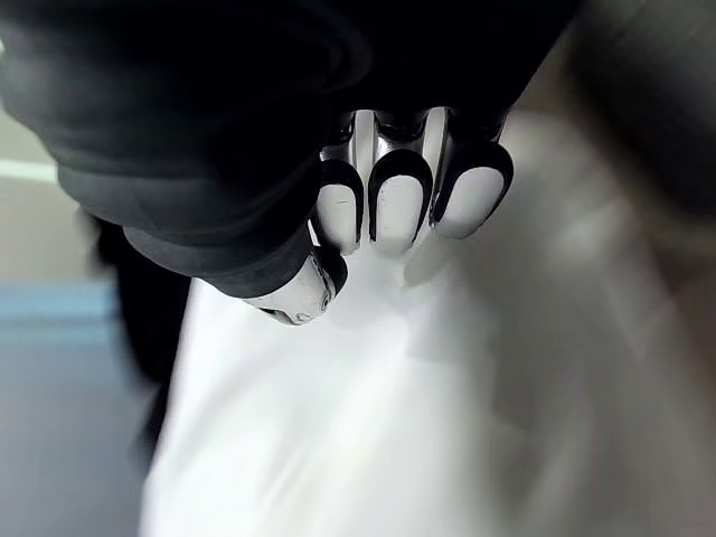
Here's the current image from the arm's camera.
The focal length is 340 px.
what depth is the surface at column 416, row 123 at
9.7 centimeters
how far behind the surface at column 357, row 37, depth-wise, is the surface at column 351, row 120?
3.2 centimeters
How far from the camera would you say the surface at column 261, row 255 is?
6.2 centimeters
